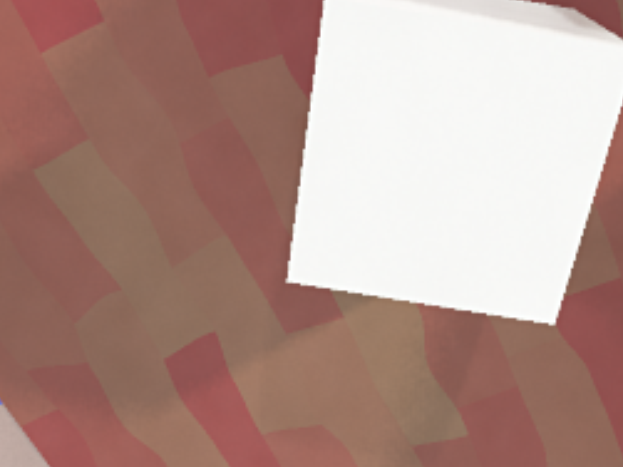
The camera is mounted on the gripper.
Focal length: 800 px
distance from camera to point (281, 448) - 5.8 inches
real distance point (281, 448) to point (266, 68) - 2.7 inches
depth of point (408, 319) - 5.3 inches
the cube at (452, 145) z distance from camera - 3.5 inches
